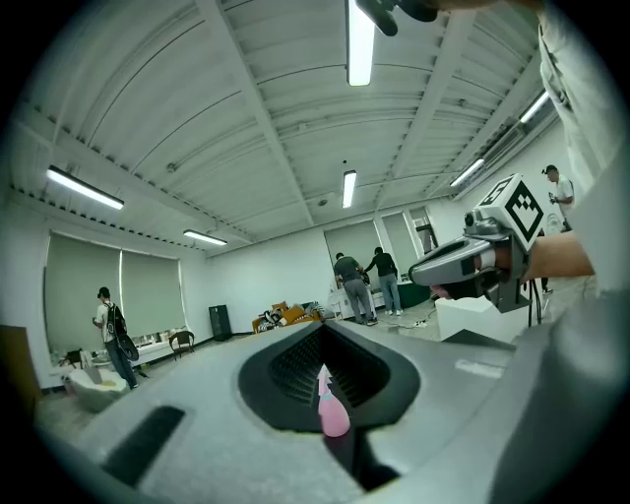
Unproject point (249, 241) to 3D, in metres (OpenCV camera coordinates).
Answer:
(-1.989, -0.253, 4.040)

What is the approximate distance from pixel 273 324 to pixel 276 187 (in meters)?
3.05

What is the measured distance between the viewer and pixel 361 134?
5.531 ft

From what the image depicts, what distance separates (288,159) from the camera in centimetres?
190.1

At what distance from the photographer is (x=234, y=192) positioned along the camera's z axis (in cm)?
223.4

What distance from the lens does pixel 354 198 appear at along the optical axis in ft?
11.60

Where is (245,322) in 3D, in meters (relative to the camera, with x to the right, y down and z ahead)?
(-2.204, 2.175, 3.963)

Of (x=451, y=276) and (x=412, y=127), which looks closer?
(x=451, y=276)

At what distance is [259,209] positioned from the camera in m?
2.96

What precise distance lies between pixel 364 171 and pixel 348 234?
204.0cm

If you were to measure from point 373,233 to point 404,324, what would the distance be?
8.717 feet

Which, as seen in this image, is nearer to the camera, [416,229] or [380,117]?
[380,117]

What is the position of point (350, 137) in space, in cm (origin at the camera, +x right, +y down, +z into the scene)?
(43.8, -154.6, 171.7)

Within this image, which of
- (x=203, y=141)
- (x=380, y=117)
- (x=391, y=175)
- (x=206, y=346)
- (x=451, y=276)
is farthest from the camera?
(x=206, y=346)

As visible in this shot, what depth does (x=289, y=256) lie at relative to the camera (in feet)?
13.93

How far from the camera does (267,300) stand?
4.04m

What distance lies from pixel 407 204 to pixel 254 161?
14.387ft

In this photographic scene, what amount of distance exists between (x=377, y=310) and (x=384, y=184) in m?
3.15

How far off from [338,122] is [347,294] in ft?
10.11

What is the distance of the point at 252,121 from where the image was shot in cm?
120.4

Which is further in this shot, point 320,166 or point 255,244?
point 255,244

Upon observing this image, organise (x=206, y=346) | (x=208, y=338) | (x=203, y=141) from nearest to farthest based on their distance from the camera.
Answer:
(x=203, y=141)
(x=206, y=346)
(x=208, y=338)

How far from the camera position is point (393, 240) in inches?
162.12
